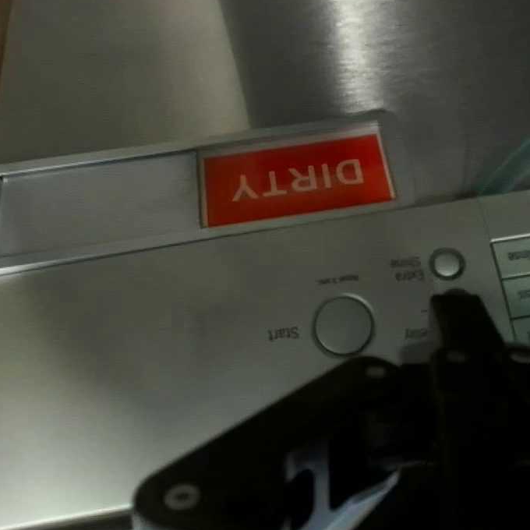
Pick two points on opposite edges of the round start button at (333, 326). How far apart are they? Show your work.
Physical span ≈ 2.2 cm
Edges: (312, 326), (373, 326)
Span in the image = 373 − 312 = 61 px
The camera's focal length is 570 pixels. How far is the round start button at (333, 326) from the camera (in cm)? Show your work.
Distance from the camera = focal length × physical span ÷ span in the image = 570 × 2.2 ÷ 61 = 20.6 cm
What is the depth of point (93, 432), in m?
0.191
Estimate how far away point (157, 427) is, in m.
0.191
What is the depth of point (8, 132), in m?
0.255
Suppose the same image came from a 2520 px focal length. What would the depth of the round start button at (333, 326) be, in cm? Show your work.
Distance from the camera = focal length × physical span ÷ span in the image = 2520 × 2.2 ÷ 61 = 90.9 cm
